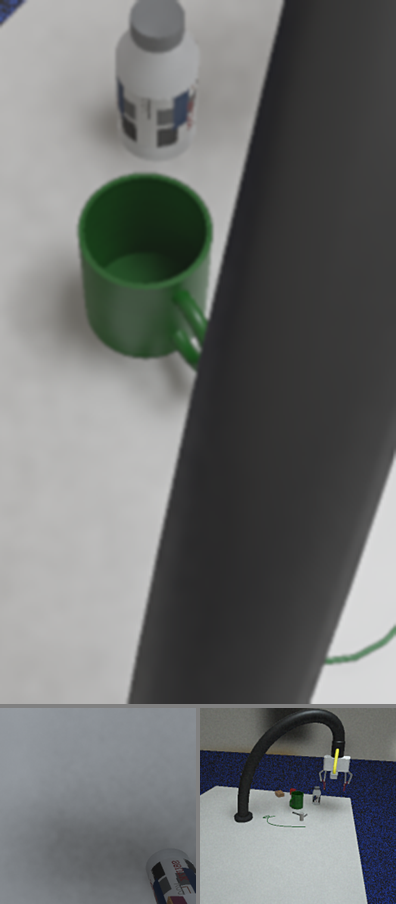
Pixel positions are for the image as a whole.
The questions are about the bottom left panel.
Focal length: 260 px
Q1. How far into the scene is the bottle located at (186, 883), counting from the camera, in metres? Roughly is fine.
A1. roughly 0.24 metres

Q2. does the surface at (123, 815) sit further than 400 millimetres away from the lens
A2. nope

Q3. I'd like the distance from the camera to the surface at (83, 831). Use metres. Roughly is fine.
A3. roughly 0.27 metres

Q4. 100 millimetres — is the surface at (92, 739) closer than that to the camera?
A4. nope

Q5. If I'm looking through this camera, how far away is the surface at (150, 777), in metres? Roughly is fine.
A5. roughly 0.25 metres

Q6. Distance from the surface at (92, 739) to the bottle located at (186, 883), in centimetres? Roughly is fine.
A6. roughly 15 centimetres

